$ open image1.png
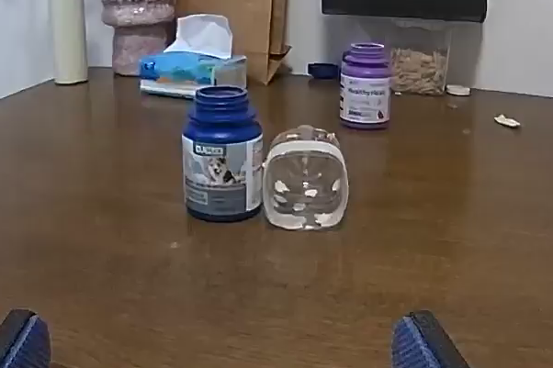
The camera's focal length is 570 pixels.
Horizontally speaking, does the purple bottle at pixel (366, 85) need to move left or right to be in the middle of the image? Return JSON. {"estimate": "left"}
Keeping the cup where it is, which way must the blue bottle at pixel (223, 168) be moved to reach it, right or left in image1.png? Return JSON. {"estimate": "right"}
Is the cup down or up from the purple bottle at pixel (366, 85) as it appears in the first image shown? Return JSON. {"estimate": "down"}
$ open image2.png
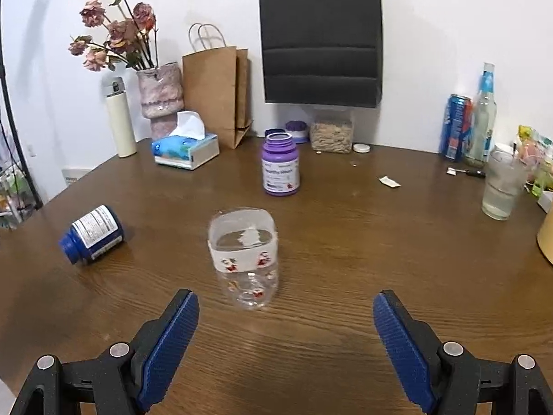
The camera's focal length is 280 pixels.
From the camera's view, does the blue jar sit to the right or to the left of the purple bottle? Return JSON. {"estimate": "left"}
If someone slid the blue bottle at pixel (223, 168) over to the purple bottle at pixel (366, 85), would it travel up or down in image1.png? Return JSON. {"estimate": "up"}
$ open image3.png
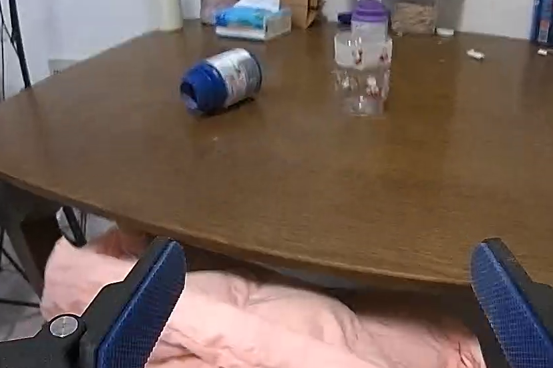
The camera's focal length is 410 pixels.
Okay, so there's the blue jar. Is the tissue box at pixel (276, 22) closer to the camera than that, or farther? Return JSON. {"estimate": "farther"}
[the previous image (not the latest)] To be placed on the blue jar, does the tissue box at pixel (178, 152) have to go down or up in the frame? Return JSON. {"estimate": "down"}
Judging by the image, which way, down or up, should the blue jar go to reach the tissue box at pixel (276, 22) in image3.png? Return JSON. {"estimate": "up"}
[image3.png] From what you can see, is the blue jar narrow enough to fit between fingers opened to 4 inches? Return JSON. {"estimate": true}
